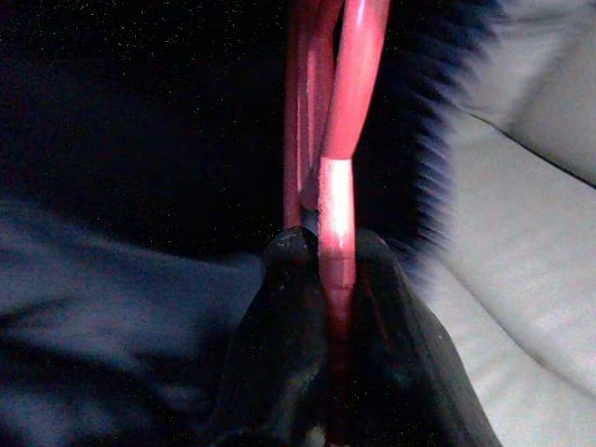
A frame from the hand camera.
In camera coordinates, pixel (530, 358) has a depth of 16.4 in.
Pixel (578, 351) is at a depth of 16.1 in.
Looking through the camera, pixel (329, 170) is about 2.7 in away.
